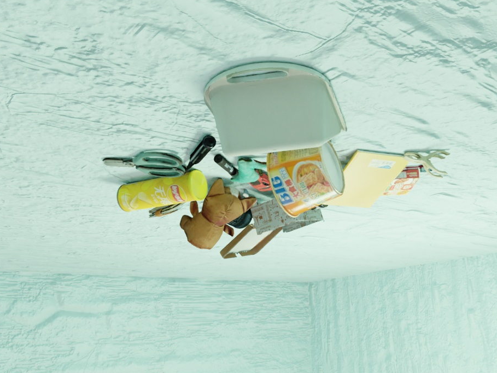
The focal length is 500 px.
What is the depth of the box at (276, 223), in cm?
137.3
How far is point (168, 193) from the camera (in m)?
1.146
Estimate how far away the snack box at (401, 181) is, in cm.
129.4
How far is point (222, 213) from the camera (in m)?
1.212
